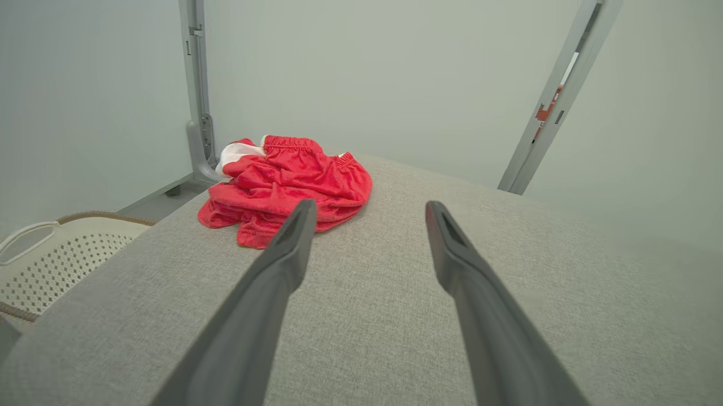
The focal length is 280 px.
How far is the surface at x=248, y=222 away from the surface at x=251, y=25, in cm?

72.3 cm

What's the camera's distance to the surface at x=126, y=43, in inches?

22.6 in

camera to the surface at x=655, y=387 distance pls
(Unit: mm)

208 mm

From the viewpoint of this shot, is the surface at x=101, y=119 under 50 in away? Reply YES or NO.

YES

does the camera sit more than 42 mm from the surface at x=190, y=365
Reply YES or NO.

YES

